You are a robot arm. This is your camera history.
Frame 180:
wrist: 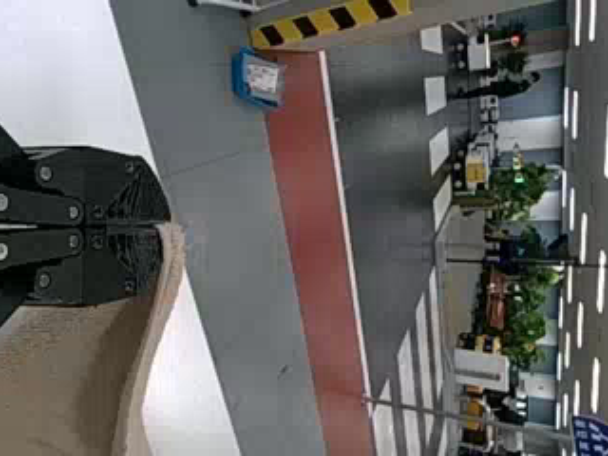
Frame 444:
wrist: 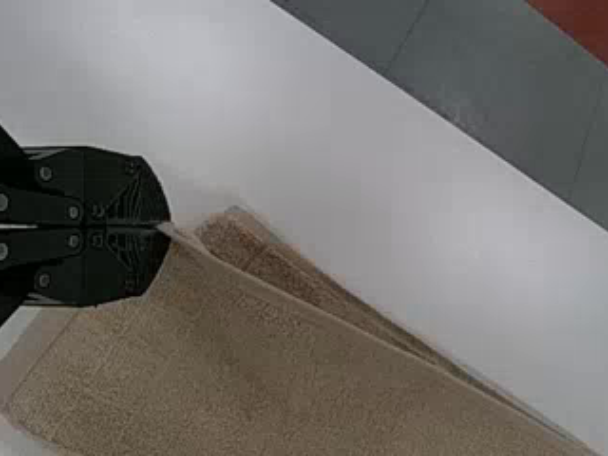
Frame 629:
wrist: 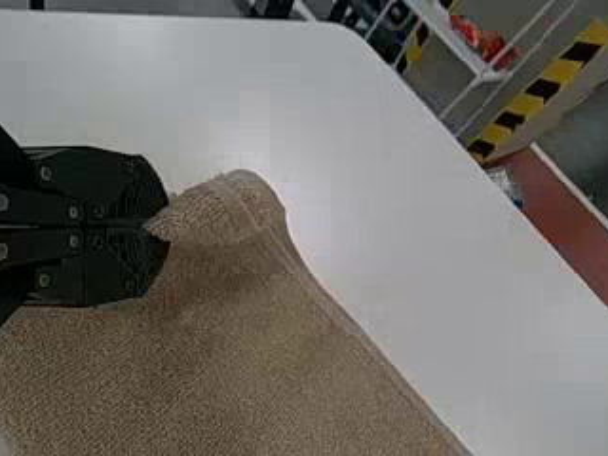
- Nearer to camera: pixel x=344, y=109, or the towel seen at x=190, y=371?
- The towel seen at x=190, y=371
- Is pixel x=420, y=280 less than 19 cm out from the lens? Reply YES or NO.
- NO
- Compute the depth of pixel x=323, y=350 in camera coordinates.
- 24 cm
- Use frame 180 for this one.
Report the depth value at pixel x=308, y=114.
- 267 cm
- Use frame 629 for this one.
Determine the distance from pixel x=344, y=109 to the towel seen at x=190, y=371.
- 30 cm
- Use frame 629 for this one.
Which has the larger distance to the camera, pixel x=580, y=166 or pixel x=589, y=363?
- Pixel x=580, y=166
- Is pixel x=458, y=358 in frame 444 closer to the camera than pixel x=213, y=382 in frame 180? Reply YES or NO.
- YES
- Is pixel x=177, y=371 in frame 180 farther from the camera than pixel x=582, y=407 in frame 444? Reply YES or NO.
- YES
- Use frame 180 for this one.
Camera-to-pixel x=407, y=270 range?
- 493 cm
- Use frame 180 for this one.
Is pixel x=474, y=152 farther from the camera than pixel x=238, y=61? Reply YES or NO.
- YES
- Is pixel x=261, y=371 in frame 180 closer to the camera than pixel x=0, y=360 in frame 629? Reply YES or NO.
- NO
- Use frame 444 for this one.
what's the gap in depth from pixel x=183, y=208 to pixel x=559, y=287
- 8 cm
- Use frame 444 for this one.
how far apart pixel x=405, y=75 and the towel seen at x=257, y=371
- 136 cm
